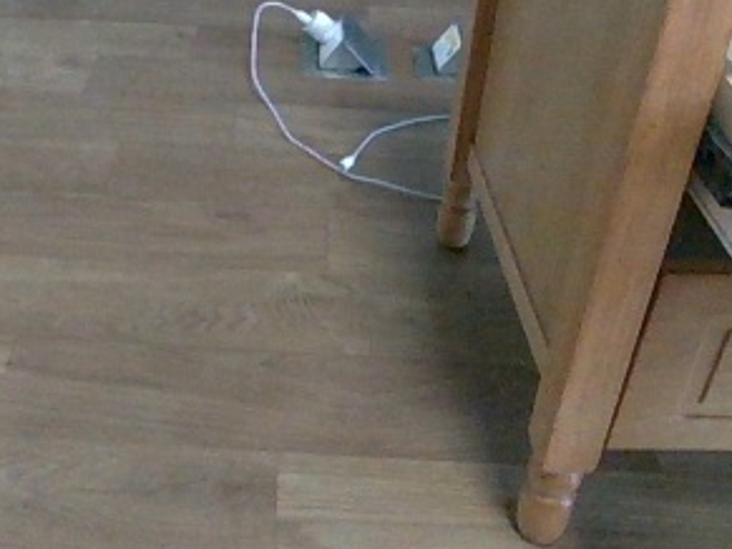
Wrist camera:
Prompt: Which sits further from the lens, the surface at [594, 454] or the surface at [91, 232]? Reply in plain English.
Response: The surface at [91, 232] is deeper.

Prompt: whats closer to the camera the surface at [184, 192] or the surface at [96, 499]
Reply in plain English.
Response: the surface at [96, 499]

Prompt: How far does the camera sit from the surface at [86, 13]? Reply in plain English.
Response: About 147.1 centimeters.

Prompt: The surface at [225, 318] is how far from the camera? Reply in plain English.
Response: It's 94.1 centimeters away.

